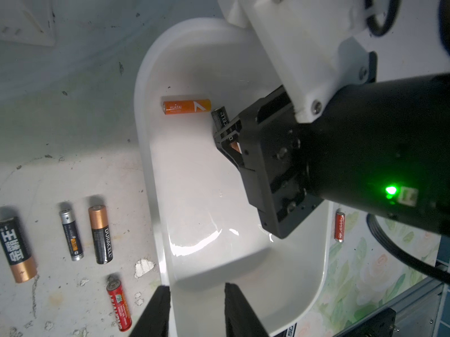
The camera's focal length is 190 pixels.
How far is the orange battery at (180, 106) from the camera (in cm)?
18.2
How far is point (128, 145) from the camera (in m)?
0.168
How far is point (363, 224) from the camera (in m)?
0.313
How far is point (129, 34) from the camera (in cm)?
15.3
